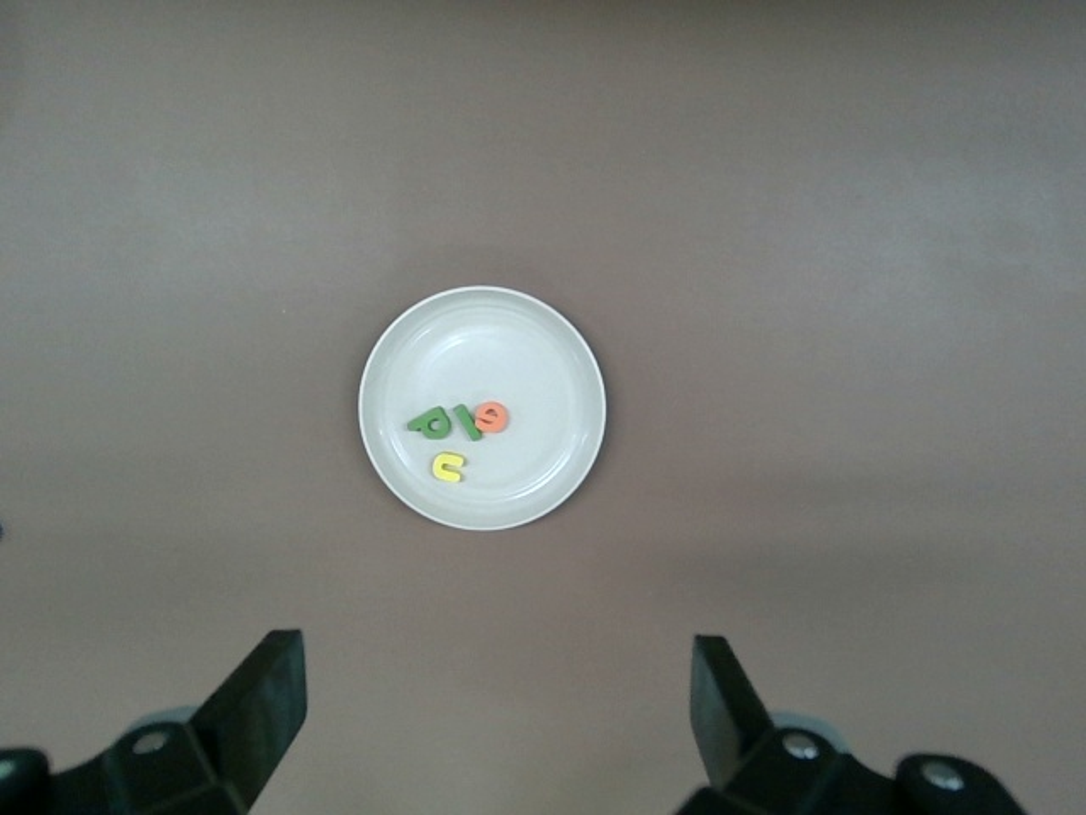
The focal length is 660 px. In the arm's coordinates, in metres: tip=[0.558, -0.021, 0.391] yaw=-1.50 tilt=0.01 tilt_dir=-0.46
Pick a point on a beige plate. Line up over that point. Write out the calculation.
Beige plate: pixel (509, 350)
Going straight down, the gripper lands at: (526, 433)
Offset right in the image: about -0.012 m
Offset up in the image: about 0.070 m
Image right, in the arm's axes = (cos(yaw), sin(yaw)) = (cos(-1.50), sin(-1.50)) = (0.071, -0.997)
Image up, in the arm's axes = (-sin(yaw), cos(yaw)) = (0.997, 0.071)
Move = offset right * image right + offset up * image up = -0.012 * (0.071, -0.997) + 0.070 * (0.997, 0.071) = (0.069, 0.017) m
New position = tip + move = (0.558, -0.021) + (0.069, 0.017) = (0.627, -0.004) m
Distance to move = sqrt(0.069^2 + 0.017^2) = 0.071 m
Lined up before moving (within 0.02 m)? 0.071 >= 0.02, so no
